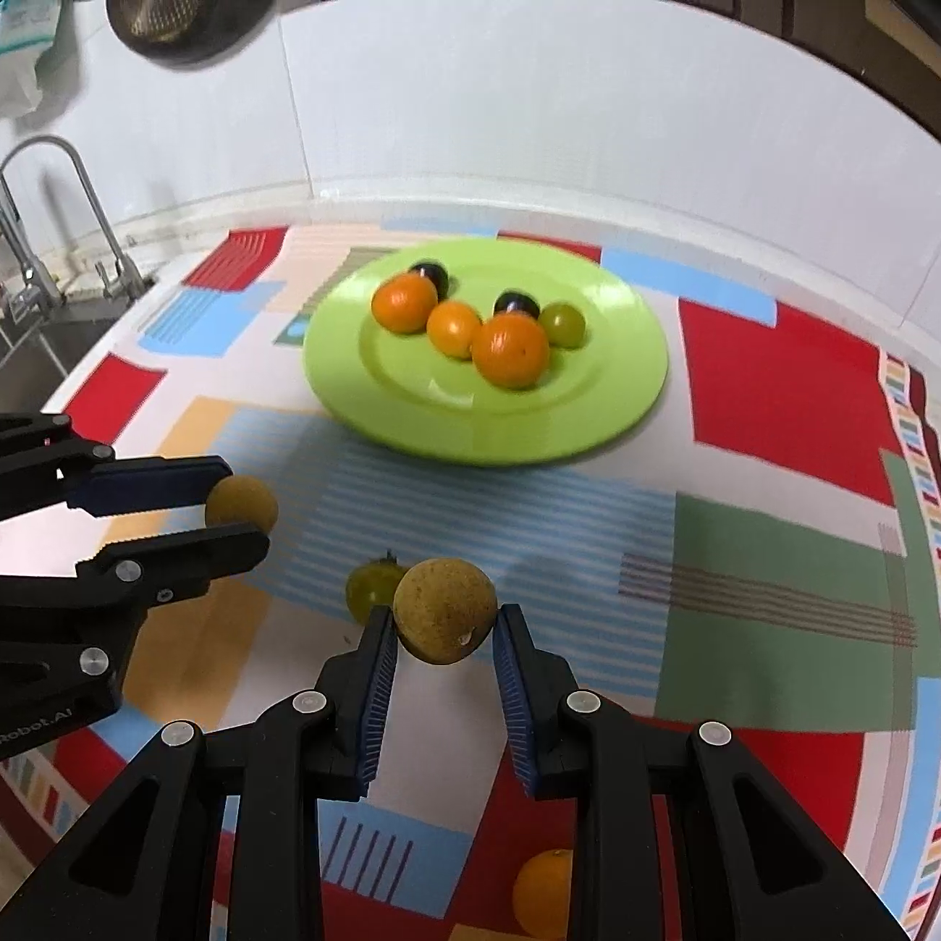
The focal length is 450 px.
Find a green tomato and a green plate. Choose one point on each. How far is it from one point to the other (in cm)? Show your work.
Green tomato: pixel (369, 588), depth ≈ 16.1 cm
Green plate: pixel (612, 412), depth ≈ 20.8 cm
Difference across the image ≈ 13.4 cm
Depth difference = 20.8 - 16.1 = 4.7 cm
Total distance = sqrt(difference across the image^2 + depth difference^2) = sqrt(13.4^2 + 4.7^2) = 14.2 cm
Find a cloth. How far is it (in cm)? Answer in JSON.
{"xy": [785, 383], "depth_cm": 24.0}
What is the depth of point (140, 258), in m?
0.43
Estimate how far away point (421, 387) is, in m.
0.24
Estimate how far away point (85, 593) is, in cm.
7.5
